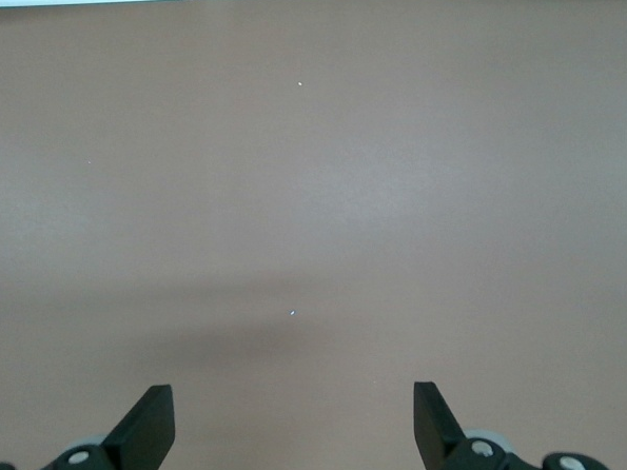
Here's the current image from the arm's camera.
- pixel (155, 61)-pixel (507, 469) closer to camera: pixel (507, 469)
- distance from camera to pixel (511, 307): 62.4 centimetres
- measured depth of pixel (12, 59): 62.1 centimetres
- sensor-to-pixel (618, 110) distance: 61.5 centimetres
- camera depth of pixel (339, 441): 62.1 centimetres
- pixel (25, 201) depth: 62.2 centimetres
